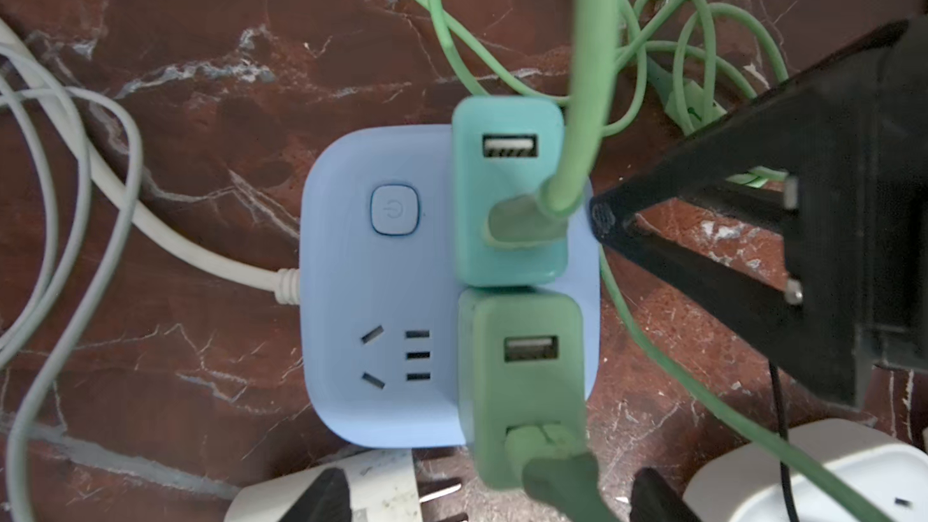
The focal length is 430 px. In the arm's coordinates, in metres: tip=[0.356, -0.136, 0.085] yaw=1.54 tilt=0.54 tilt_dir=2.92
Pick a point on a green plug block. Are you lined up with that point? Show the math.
Green plug block: at (491, 392)
Spot straight below the gripper: (487, 498)
Offset right in the image: about 0.000 m
Offset up in the image: about 0.021 m
Image right, in the arm's axes = (cos(yaw), sin(yaw)) = (cos(1.54), sin(1.54)) = (0.031, 1.000)
Image up, in the arm's axes = (-sin(yaw), cos(yaw)) = (-1.000, 0.031)
Move = offset right * image right + offset up * image up = 0.000 * (0.031, 1.000) + 0.021 * (-1.000, 0.031) = (-0.021, 0.001) m
New position = tip + move = (0.356, -0.136) + (-0.021, 0.001) = (0.335, -0.135) m
Length of the move = sqrt((-0.021)^2 + 0.001^2) = 0.021 m
Lined up (within 0.02 m)? 0.021 >= 0.02, so no
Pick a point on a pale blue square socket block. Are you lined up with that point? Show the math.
Pale blue square socket block: at (346, 294)
Spot straight below the gripper: (487, 498)
Offset right in the image: about -0.040 m
Offset up in the image: about 0.040 m
Image right, in the arm's axes = (cos(yaw), sin(yaw)) = (cos(1.54), sin(1.54)) = (0.031, 1.000)
Image up, in the arm's axes = (-sin(yaw), cos(yaw)) = (-1.000, 0.031)
Move = offset right * image right + offset up * image up = -0.040 * (0.031, 1.000) + 0.040 * (-1.000, 0.031) = (-0.041, -0.039) m
New position = tip + move = (0.356, -0.136) + (-0.041, -0.039) = (0.315, -0.175) m
Length of the move = sqrt((-0.041)^2 + (-0.039)^2) = 0.057 m
Lined up (within 0.02 m)? 0.057 >= 0.02, so no
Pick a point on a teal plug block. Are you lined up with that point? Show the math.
Teal plug block: at (478, 193)
Spot straight below the gripper: (487, 498)
Offset right in the image: about -0.002 m
Offset up in the image: about 0.062 m
Image right, in the arm's axes = (cos(yaw), sin(yaw)) = (cos(1.54), sin(1.54)) = (0.031, 1.000)
Image up, in the arm's axes = (-sin(yaw), cos(yaw)) = (-1.000, 0.031)
Move = offset right * image right + offset up * image up = -0.002 * (0.031, 1.000) + 0.062 * (-1.000, 0.031) = (-0.062, 0.000) m
New position = tip + move = (0.356, -0.136) + (-0.062, 0.000) = (0.294, -0.136) m
Length of the move = sqrt((-0.062)^2 + 0.000^2) = 0.062 m
Lined up (within 0.02 m)? 0.062 >= 0.02, so no
